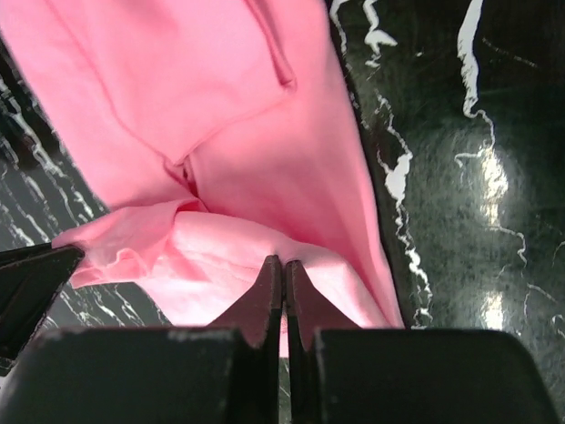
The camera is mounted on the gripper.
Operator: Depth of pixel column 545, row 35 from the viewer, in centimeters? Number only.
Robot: 13.2
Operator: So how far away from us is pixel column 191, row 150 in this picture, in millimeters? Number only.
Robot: 224
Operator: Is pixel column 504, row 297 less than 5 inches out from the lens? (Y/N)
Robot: N
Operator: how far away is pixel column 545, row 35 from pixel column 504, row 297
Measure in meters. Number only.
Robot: 0.136
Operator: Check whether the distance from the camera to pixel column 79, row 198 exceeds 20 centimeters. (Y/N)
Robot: Y
